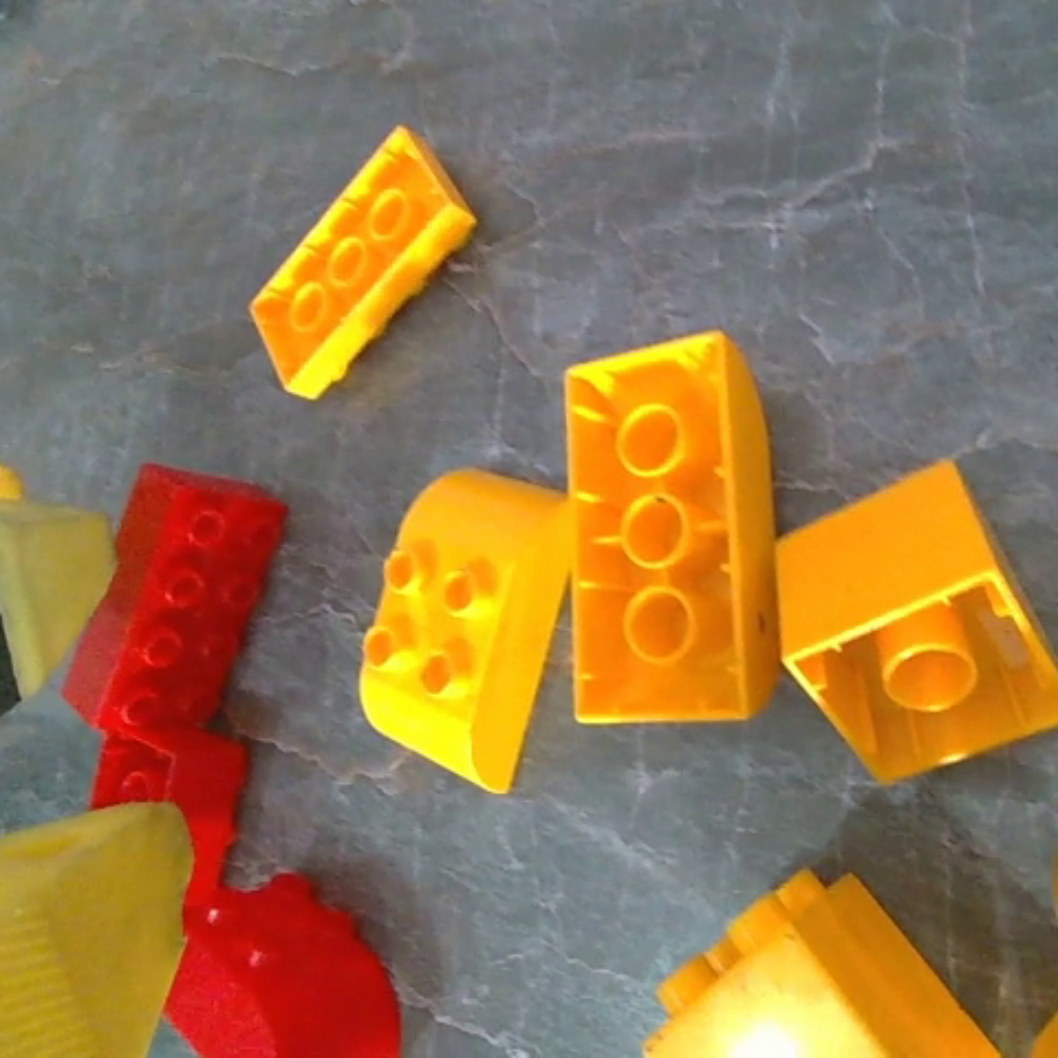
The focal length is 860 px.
Camera's view: is rightward or leftward the way to push the yellow lego at column 909, row 629 so it ends up touching the yellow-orange lego at column 400, row 219?
(1) leftward
(2) rightward
1
Looking at a see-through print of this image from behind, is the yellow lego at column 909, row 629 to the right or left of the yellow-orange lego at column 400, row 219?
(1) right
(2) left
2
If y grows downward from the top of the photo, does the yellow-orange lego at column 400, row 219 have a bigger y than the yellow lego at column 909, row 629?
(1) no
(2) yes
1
